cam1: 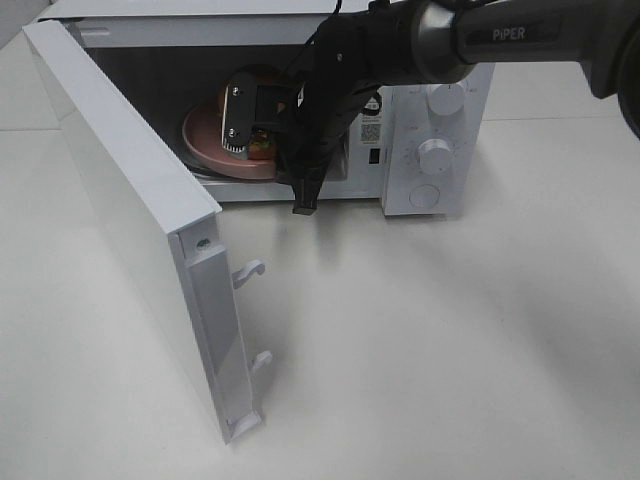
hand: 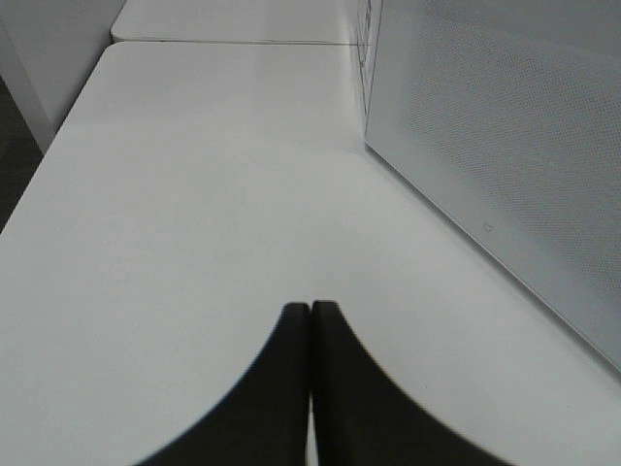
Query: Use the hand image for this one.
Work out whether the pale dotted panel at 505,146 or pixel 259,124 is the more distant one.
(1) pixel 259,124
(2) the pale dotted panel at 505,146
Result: (1)
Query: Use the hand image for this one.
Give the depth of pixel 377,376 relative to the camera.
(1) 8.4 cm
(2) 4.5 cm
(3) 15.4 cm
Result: (1)
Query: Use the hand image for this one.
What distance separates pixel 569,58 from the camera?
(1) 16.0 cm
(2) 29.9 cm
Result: (2)
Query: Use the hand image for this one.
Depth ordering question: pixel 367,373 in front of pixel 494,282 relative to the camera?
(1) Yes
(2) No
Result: (1)
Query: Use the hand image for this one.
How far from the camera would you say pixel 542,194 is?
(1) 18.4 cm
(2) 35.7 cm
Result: (2)
